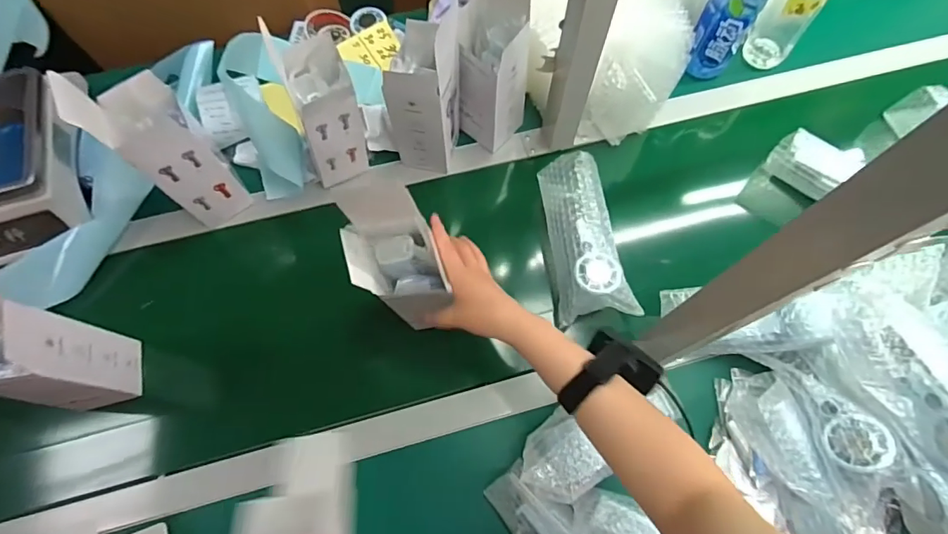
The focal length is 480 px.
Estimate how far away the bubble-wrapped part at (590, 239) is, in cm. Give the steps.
Edge pixels: (573, 151), (599, 310)
True span ≈ 20.8 cm
Span in pixels = √((599 - 573)² + (310 - 151)²) = 161 px
Depth = focal length · true span / span in pixels = 480 · 20.8 / 161 = 62.0 cm
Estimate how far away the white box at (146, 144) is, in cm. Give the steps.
Edge pixels: (47, 71), (238, 212)
True span ≈ 28.5 cm
Span in pixels = √((238 - 47)² + (212 - 71)²) = 237 px
Depth = focal length · true span / span in pixels = 480 · 28.5 / 237 = 57.7 cm
